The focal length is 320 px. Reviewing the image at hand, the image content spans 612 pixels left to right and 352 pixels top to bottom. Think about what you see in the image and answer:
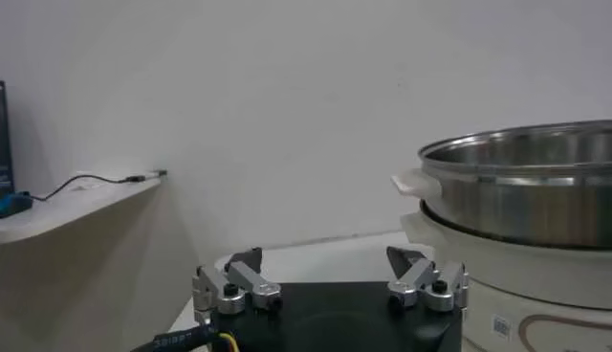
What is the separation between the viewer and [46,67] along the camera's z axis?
0.670m

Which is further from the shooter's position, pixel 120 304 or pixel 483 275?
pixel 120 304

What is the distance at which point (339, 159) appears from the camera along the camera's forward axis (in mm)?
695

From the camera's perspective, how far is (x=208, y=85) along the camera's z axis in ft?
2.195

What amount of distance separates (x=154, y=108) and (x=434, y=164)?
0.597 m

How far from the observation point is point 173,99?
677 millimetres

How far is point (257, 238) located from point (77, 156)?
1.475 ft

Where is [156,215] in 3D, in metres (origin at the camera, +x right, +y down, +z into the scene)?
(-0.357, 0.086, 0.732)

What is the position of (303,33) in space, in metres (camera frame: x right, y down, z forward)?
(-0.011, -0.297, 0.643)

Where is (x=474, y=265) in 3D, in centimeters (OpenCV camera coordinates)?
(17.2, 9.0, 32.5)

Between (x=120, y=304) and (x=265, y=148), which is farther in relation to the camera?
(x=120, y=304)

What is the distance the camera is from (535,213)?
0.878ft

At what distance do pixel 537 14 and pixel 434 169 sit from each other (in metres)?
0.525

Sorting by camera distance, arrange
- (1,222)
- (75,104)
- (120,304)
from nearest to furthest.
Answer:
(1,222), (75,104), (120,304)

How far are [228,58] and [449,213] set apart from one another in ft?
1.758

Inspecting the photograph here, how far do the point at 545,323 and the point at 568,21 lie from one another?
64.1cm

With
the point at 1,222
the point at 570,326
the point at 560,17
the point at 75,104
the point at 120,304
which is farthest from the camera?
the point at 120,304

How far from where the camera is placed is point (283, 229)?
73.1 centimetres

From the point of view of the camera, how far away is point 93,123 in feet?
2.273

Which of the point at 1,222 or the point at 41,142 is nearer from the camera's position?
the point at 1,222

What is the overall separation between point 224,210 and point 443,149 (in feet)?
1.605

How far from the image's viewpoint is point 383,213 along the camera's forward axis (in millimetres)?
719

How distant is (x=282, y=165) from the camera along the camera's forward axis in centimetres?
70.1
